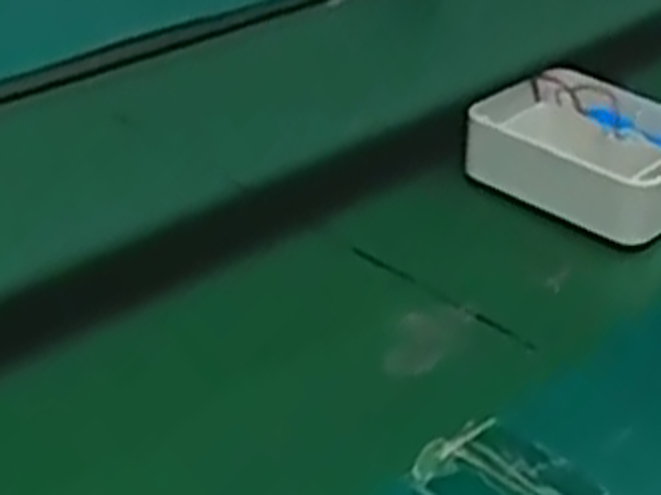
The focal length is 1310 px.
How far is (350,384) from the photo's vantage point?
596 millimetres

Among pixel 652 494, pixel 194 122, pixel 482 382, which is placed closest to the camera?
pixel 652 494

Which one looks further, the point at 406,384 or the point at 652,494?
the point at 406,384

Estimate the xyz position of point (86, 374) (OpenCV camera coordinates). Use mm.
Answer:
(-106, 56, 599)

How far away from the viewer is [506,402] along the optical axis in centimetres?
57.5

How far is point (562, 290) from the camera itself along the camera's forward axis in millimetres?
657

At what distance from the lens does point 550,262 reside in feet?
2.240

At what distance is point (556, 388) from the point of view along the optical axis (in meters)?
0.593

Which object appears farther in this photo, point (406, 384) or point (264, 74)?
point (264, 74)

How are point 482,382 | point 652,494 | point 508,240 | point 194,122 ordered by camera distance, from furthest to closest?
point 194,122 → point 508,240 → point 482,382 → point 652,494

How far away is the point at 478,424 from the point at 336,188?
220 mm

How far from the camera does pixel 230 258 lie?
2.275 ft

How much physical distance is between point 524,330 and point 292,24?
0.289m

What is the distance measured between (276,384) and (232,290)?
81 mm

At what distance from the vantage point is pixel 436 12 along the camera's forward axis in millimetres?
1445

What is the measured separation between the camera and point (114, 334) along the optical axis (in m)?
0.620

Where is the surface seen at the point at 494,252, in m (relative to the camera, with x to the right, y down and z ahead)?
(0.086, 0.002, 0.686)

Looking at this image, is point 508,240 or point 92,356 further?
point 508,240

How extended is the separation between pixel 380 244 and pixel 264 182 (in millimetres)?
90

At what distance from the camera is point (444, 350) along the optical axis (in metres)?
0.611

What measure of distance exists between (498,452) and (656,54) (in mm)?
1020

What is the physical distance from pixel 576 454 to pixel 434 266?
0.166m

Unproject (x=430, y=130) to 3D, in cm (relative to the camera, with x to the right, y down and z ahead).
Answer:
(5.8, -6.7, 76.2)
